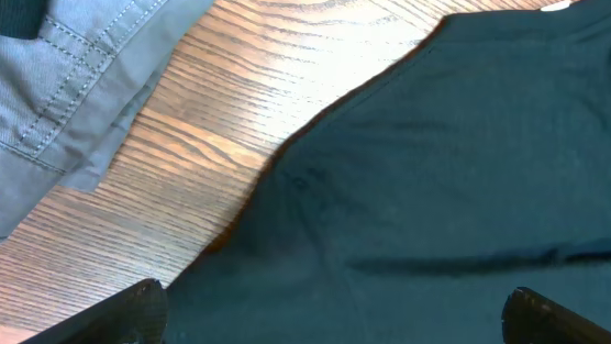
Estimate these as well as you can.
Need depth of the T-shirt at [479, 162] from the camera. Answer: ~27.8 centimeters
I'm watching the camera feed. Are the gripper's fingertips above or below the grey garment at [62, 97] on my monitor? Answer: Below
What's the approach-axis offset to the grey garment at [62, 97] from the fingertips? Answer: ~8.5 centimeters
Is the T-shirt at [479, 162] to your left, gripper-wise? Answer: No
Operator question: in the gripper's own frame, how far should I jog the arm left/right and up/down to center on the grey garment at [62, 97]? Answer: Left: 12.2 centimeters, up: 3.4 centimeters
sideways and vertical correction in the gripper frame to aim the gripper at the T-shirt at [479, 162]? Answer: Right: 11.1 centimeters, down: 4.2 centimeters
